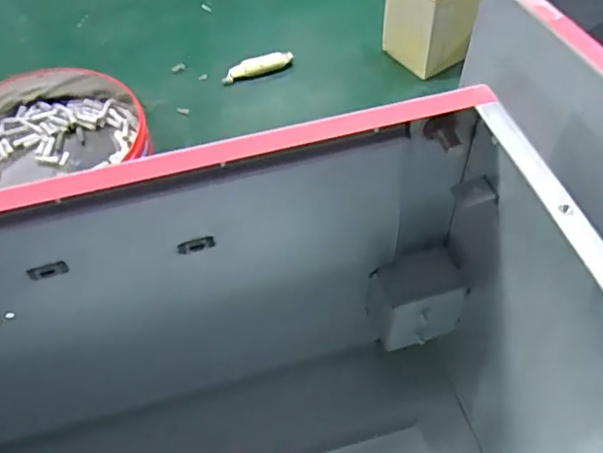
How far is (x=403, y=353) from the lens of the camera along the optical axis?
0.583 metres

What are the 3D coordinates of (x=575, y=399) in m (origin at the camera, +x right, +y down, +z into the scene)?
(0.168, 0.106, 0.363)

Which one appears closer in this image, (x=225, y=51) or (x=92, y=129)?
(x=92, y=129)

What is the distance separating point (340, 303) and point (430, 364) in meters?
0.121

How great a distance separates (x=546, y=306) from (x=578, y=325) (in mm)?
32

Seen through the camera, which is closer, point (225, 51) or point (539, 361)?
point (539, 361)

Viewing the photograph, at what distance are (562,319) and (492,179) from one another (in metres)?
0.101

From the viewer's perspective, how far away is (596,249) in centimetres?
29.0

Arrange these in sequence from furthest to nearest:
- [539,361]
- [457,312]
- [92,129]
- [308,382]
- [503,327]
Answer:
1. [92,129]
2. [308,382]
3. [457,312]
4. [503,327]
5. [539,361]

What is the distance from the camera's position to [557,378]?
1.238ft

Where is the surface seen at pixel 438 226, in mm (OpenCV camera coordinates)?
(110, 0, 479)

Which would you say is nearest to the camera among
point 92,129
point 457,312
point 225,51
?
point 457,312

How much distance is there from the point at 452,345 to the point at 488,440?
0.087 meters

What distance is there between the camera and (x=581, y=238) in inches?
11.64

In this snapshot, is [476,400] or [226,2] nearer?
[476,400]

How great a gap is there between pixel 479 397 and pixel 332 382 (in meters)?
0.153

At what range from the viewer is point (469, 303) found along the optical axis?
48.6 centimetres

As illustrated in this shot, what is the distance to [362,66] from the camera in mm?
896

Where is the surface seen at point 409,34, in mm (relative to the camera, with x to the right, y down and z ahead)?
(150, -266, 829)

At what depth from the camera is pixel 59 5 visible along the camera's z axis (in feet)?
3.413

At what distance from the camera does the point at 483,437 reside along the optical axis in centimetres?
52.7

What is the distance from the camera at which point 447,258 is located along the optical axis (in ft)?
1.614

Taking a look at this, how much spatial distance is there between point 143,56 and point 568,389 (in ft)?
2.456
